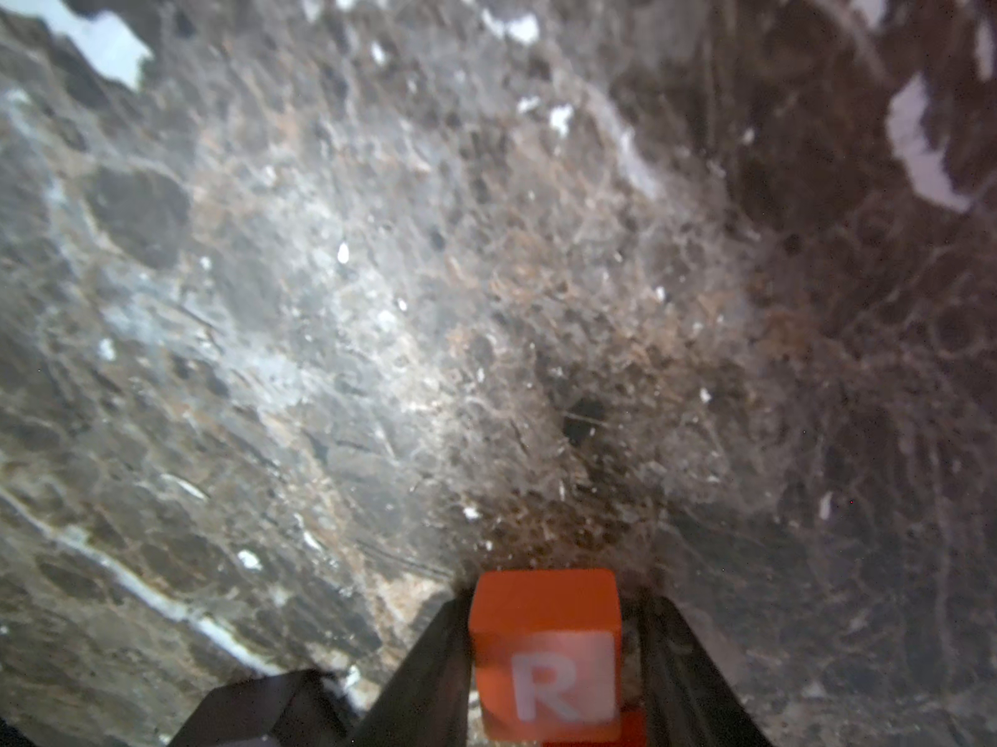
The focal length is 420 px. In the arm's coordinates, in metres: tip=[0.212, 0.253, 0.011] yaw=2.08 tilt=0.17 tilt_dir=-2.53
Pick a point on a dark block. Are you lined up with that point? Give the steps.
Dark block: pixel (275, 711)
Spot straight below the gripper: (552, 622)
Offset right in the picture ≈ -0.064 m
Offset up in the picture ≈ -0.019 m
Picture right, in the arm's axes = (cos(yaw), sin(yaw)) = (cos(2.08), sin(2.08)) = (-0.487, 0.873)
Picture up, in the arm's axes = (-sin(yaw), cos(yaw)) = (-0.873, -0.487)
Move = offset right · picture right + offset up · picture up = -0.064 · (-0.487, 0.873) + (-0.019) · (-0.873, -0.487) = (0.048, -0.047) m
Goal = tip + move = (0.212, 0.253) + (0.048, -0.047) = (0.260, 0.206) m
Length of the move = √(0.048² + (-0.047)²) = 0.067 m
Lined up (within 0.02 m)? 0.067 ≥ 0.02, so no
